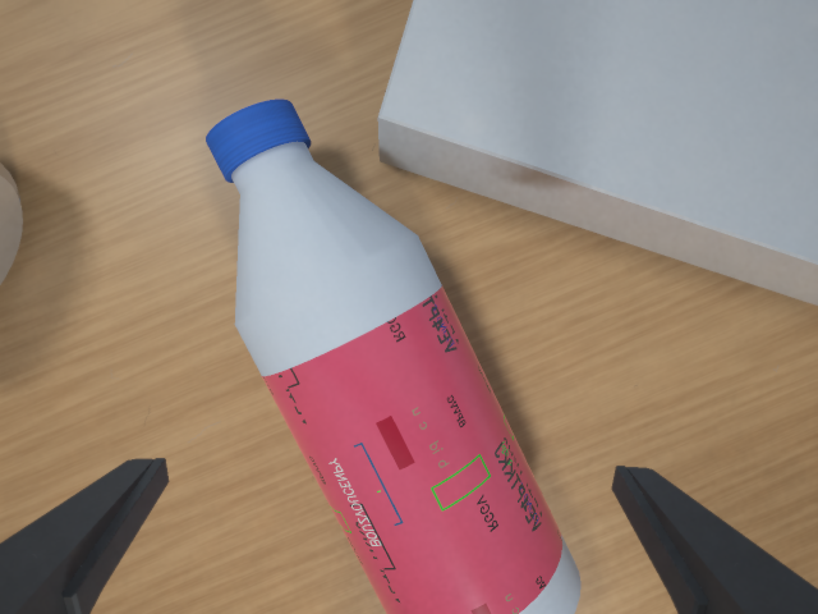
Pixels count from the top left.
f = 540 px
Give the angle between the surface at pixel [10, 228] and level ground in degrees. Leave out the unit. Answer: 90
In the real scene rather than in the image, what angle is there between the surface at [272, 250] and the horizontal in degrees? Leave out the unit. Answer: 33
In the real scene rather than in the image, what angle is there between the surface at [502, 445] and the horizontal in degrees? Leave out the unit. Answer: 57
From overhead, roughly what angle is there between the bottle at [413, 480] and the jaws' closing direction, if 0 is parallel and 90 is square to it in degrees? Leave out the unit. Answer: 63
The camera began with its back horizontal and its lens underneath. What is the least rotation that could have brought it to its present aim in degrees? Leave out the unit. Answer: 5
